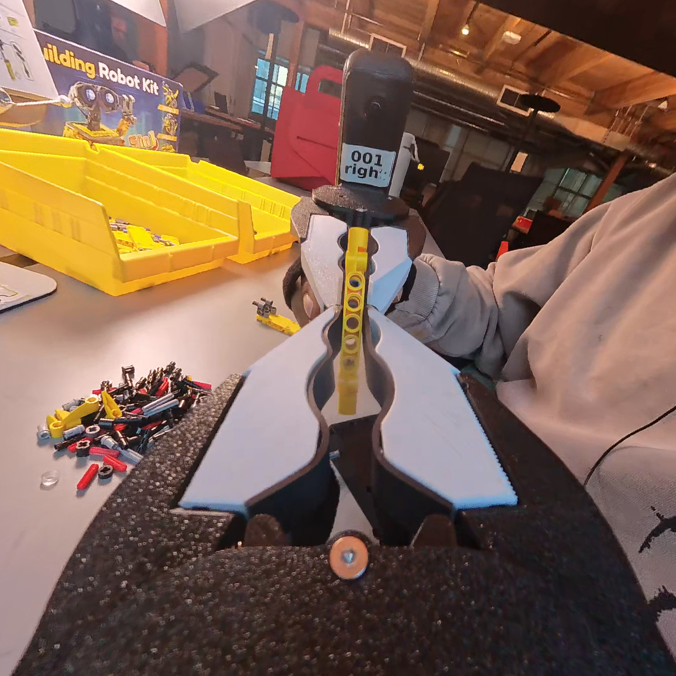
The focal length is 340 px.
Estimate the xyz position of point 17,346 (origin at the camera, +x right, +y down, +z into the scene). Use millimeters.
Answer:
(-258, 7, 291)

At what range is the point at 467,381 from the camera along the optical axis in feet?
0.301

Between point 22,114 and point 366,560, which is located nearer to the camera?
point 366,560

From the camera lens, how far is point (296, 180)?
110.2cm

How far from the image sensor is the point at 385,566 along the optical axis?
50 mm

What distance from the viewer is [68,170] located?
1.801ft

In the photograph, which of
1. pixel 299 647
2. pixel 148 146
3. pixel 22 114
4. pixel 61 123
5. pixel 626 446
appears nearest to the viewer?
pixel 299 647

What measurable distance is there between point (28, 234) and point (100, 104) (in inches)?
12.30

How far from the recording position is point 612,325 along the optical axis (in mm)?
269

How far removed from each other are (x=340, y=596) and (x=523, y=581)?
27mm

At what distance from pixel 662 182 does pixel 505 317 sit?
0.192 meters

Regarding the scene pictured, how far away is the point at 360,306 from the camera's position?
133 millimetres

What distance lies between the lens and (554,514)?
0.059 m

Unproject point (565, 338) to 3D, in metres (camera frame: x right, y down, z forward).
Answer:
(0.217, 0.001, 0.304)

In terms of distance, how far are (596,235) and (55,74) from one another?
2.405 feet

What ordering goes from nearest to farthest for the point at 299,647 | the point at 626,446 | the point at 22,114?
1. the point at 299,647
2. the point at 626,446
3. the point at 22,114

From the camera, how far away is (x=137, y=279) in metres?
0.403

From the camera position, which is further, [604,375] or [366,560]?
[604,375]

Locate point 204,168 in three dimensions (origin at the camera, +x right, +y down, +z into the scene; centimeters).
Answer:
(-27.4, -35.5, 73.6)

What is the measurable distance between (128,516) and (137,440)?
0.662ft

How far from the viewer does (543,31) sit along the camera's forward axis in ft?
13.987

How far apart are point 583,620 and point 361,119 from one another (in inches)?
10.30

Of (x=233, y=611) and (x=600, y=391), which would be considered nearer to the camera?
(x=233, y=611)
